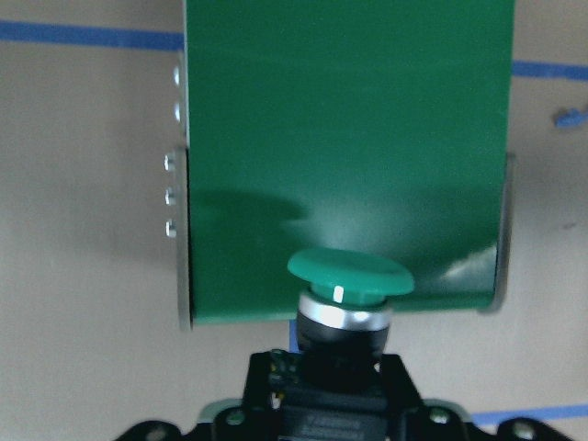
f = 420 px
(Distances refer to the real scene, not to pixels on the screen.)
The estimated distance from point (446, 38) to point (234, 212) is 12.3 centimeters.
Point (446, 38) has a depth from the camera of 19.2 centimeters.
In camera coordinates, point (295, 412) has a depth of 12.1 centimeters.
The camera is separated from point (53, 224) by 24.1 centimeters.
